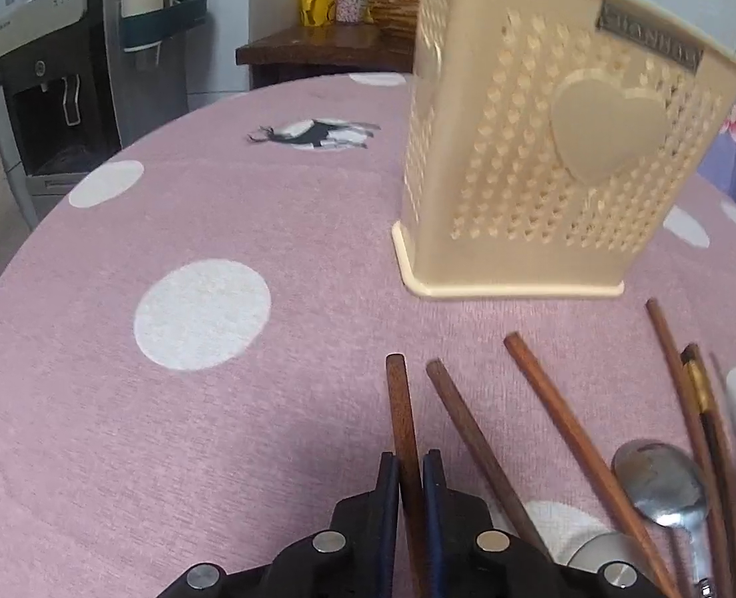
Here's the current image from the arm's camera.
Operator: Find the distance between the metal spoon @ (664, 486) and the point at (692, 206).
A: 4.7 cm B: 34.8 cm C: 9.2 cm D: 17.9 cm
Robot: B
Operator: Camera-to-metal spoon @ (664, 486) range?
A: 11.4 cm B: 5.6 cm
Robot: A
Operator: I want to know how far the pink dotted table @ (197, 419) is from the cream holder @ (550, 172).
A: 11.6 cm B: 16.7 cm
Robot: B
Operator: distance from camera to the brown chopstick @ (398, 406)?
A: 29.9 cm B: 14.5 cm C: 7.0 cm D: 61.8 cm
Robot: B
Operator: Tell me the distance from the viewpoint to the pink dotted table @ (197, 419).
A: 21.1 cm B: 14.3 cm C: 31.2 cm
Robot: B
